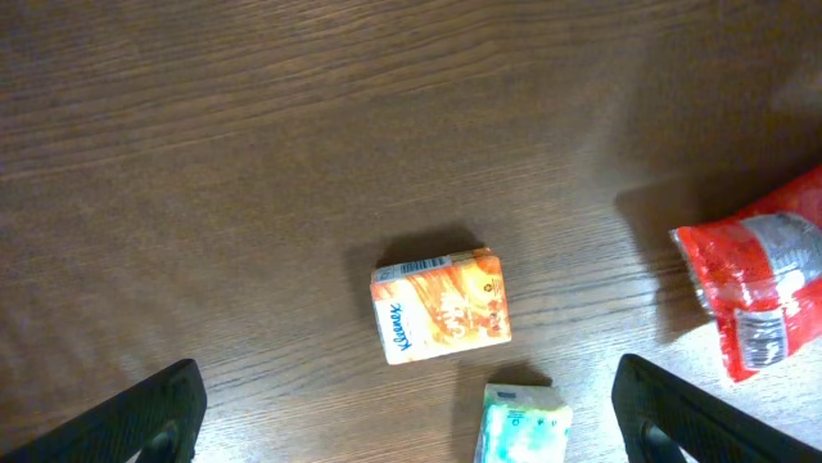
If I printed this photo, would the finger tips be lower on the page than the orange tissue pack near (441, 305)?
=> Yes.
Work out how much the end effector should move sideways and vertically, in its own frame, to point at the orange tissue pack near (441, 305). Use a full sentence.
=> The gripper should go 1.7 cm to the right and 7.1 cm down.
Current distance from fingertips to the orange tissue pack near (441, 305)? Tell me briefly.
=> About 14.6 cm from the orange tissue pack near (441, 305).
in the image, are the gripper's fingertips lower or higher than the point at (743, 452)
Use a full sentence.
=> The gripper's fingertips are higher in the image.
